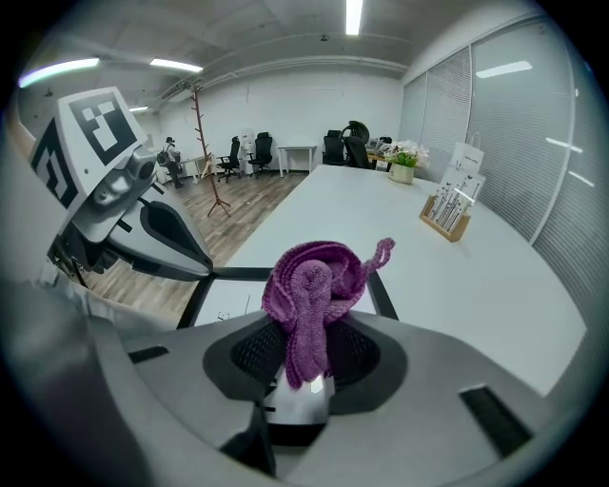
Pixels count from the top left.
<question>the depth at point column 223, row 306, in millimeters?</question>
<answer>around 126mm</answer>
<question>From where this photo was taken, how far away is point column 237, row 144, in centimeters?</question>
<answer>around 318.5cm</answer>
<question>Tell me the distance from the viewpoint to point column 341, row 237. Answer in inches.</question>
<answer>around 9.0in</answer>
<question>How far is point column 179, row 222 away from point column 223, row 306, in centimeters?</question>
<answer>around 9.9cm</answer>
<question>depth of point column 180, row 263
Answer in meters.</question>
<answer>around 0.107m</answer>
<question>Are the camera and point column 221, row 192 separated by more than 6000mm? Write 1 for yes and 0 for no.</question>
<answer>0</answer>
